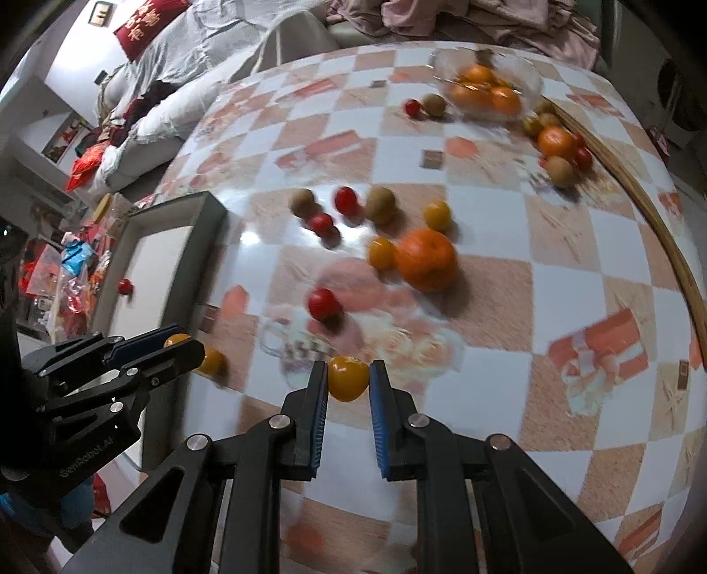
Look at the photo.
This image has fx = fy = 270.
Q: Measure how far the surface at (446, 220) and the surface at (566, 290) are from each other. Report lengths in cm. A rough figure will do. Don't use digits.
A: Ten centimetres.
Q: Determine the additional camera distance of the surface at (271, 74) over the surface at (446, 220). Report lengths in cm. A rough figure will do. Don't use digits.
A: Twenty centimetres.
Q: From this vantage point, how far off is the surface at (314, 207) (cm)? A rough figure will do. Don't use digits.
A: Twenty-two centimetres.
